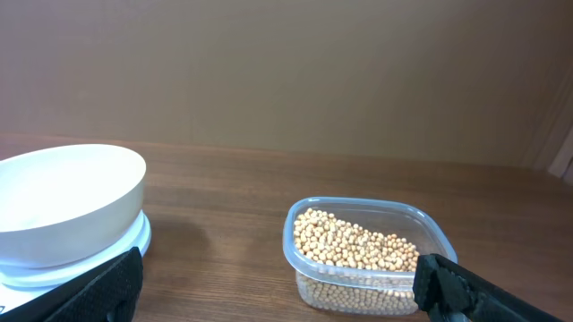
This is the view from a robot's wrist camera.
Question: In this photo, which way must the white scale at x=24, y=282 travel vertically to reach the white bowl at x=72, y=184: up or down?
Answer: up

Question: Should the gripper move right or left so that it ends up farther from the white bowl at x=72, y=184?
Answer: right

Question: to avoid bumping into the white scale at x=24, y=282, should the gripper go left or right?
Answer: right

